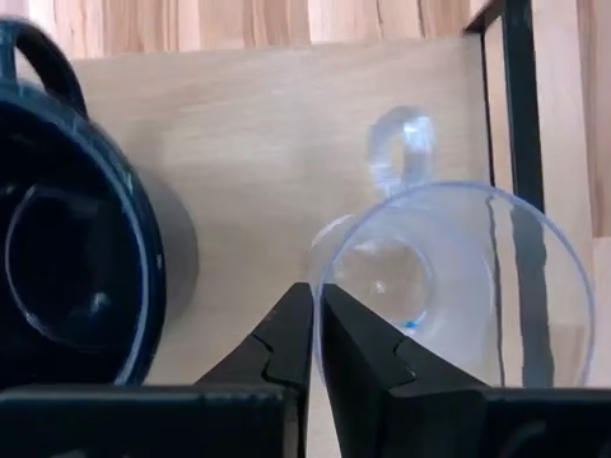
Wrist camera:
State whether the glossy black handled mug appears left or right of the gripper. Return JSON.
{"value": "left"}
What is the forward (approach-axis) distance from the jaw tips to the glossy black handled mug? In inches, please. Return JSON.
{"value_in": 2.6}
